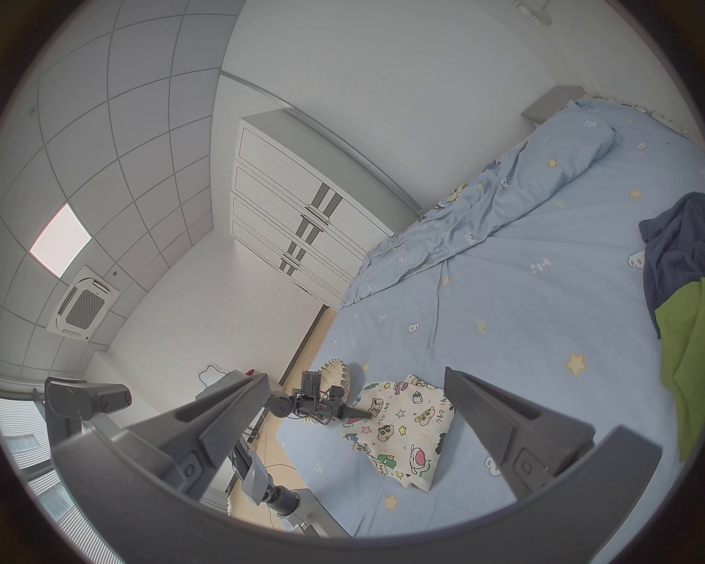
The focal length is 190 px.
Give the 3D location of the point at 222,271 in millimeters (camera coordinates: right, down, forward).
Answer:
(-2523, -220, 3285)

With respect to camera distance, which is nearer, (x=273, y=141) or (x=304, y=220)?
(x=273, y=141)

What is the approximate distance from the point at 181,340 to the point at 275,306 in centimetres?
187.2

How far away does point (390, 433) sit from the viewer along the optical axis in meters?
0.354

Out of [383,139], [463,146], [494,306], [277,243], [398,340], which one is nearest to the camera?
[494,306]

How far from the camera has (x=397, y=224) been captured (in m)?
1.443

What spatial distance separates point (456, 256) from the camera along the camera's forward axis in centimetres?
63.7

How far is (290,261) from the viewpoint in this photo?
7.295ft

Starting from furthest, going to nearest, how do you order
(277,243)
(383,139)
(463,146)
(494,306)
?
1. (277,243)
2. (383,139)
3. (463,146)
4. (494,306)

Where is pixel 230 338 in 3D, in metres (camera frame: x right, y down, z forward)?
(-2.184, 0.993, 3.000)

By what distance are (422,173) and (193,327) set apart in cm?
401.4

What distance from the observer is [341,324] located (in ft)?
3.989

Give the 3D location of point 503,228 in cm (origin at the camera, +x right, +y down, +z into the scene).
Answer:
(48.2, -17.3, 49.2)

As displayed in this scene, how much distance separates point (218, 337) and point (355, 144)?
3553 mm

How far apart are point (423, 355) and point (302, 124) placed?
1.962m

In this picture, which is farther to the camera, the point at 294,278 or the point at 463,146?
the point at 294,278

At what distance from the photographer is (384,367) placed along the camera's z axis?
596mm

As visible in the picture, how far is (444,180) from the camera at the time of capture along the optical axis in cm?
137.3

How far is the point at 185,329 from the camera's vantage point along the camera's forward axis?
8.605 feet

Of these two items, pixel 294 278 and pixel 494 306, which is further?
pixel 294 278

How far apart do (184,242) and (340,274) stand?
3096 mm

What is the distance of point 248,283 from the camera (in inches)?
136.76

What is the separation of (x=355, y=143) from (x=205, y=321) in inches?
140.55
